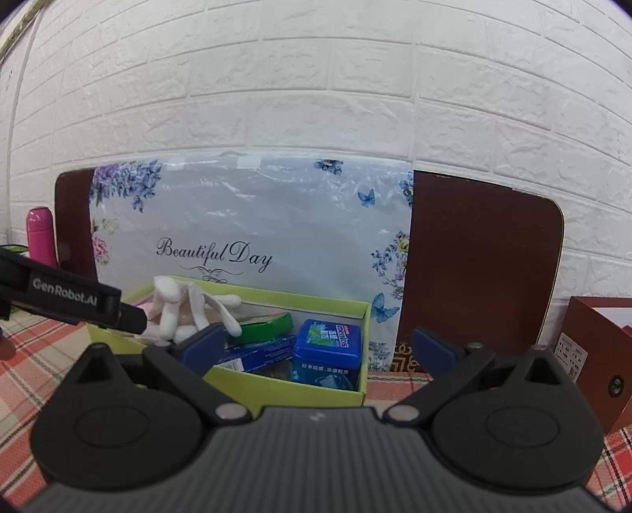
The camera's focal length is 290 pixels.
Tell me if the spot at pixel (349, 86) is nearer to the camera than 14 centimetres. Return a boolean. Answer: false
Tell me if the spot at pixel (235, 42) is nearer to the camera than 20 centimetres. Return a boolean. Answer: false
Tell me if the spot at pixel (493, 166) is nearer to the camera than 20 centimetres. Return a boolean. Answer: false
